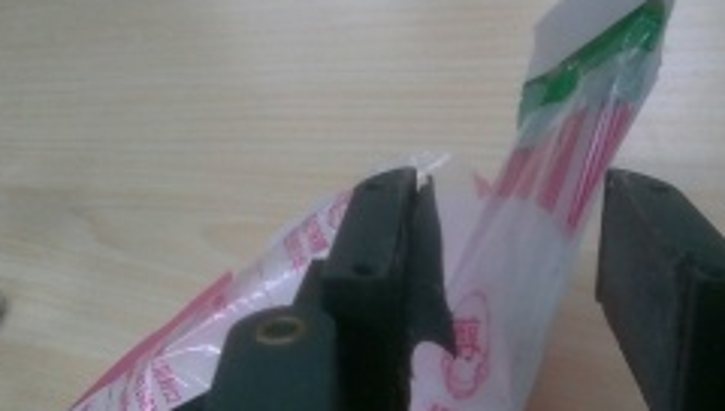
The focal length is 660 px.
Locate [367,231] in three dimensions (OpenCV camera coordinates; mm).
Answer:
(1, 3, 85)

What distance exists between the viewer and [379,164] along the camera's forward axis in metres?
0.286

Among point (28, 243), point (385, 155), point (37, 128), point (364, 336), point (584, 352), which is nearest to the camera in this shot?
point (364, 336)

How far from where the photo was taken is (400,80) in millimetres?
330

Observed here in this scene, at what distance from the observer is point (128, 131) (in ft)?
1.247

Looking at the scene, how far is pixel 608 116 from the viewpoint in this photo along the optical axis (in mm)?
127

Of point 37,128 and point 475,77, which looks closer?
point 475,77

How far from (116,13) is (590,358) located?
1.520ft

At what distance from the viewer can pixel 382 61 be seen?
34.9cm

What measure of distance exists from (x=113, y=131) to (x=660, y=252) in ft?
1.172

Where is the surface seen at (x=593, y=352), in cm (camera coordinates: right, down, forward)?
(6.9, 4.4, 18.9)

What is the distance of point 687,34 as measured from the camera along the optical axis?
281 mm

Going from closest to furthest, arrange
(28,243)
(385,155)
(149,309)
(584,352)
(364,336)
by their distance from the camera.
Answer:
1. (364,336)
2. (584,352)
3. (149,309)
4. (385,155)
5. (28,243)

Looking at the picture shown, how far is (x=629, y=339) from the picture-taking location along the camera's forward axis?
0.289 feet

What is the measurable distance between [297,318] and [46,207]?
1.027 feet

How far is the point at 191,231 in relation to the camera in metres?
0.295

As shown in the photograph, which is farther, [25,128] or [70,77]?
[70,77]

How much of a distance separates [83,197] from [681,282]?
1.060 feet

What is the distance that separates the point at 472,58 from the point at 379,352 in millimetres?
269

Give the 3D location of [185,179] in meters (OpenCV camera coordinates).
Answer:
(-0.082, -0.013, 0.325)

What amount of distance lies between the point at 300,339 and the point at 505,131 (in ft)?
0.721

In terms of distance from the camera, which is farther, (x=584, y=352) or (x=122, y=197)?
(x=122, y=197)

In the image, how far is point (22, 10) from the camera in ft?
1.973
